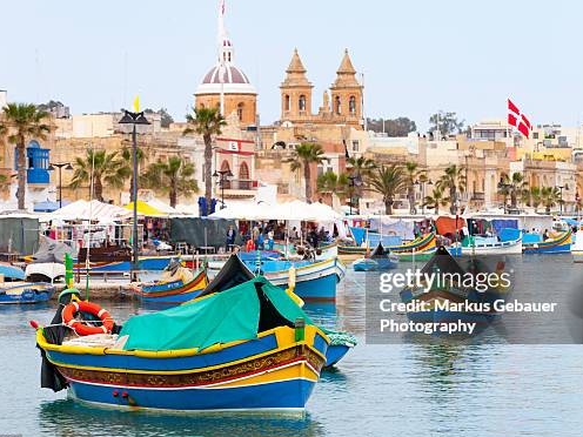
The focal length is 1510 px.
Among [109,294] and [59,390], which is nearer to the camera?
[59,390]

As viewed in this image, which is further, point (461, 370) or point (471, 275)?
point (471, 275)

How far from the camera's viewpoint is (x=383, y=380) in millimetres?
30408

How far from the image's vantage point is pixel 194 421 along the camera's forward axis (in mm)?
24523

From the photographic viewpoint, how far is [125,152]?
261 ft

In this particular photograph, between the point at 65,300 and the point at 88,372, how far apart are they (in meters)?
2.62

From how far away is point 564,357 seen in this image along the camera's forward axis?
35.0 meters

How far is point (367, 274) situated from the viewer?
67.4 metres

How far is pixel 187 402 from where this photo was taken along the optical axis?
80.7 ft

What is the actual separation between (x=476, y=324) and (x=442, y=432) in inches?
575

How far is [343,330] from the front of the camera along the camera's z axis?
1568 inches

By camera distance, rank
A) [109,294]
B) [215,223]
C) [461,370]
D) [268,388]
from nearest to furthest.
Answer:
[268,388] < [461,370] < [109,294] < [215,223]

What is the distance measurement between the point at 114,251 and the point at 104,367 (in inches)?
1260

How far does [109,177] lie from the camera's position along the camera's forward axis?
7581 centimetres

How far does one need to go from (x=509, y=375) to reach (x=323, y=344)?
6746 mm

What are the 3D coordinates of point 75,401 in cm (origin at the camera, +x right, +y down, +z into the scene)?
(-381, 323, 2668)

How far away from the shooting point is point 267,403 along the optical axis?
2425cm

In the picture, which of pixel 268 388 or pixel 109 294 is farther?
pixel 109 294

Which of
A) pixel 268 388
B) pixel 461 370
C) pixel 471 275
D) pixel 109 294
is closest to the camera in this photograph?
pixel 268 388

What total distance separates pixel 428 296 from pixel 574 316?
14046mm

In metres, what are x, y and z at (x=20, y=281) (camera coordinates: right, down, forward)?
(-8.86, 2.06, 49.46)

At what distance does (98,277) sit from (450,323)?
65.7 ft

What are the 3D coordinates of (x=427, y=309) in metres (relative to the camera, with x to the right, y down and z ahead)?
(3.28, 2.20, 36.45)
